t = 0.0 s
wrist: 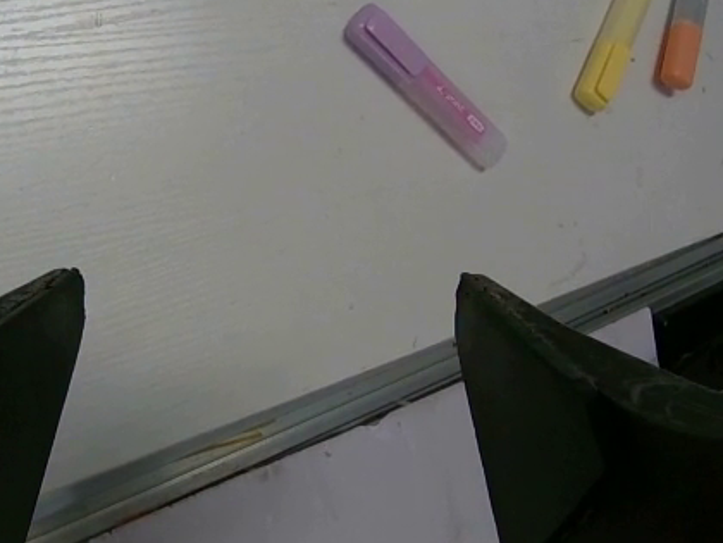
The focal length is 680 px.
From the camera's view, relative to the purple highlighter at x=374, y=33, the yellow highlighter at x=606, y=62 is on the right.
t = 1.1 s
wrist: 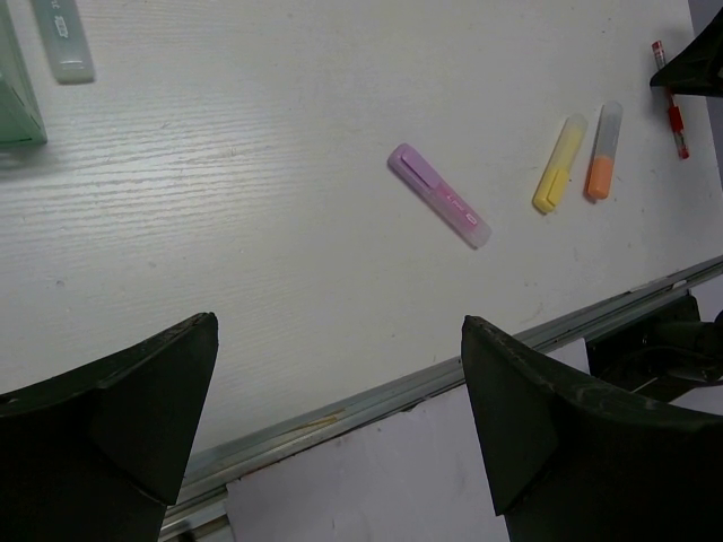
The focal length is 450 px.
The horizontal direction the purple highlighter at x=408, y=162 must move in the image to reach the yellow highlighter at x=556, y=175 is right.
